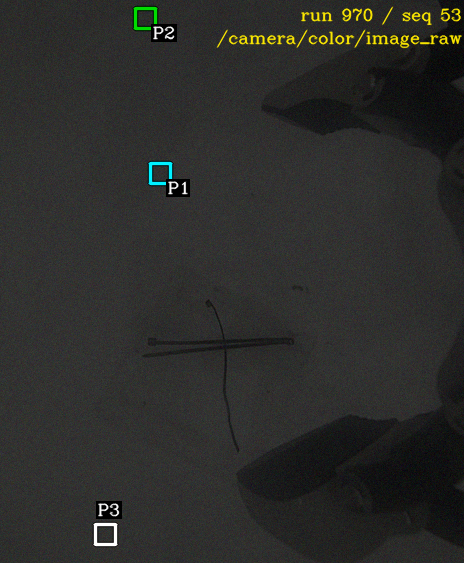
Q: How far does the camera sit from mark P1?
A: 25.2 centimeters.
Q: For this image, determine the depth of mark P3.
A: 20.8 centimeters.
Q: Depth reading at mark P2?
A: 27.5 centimeters.
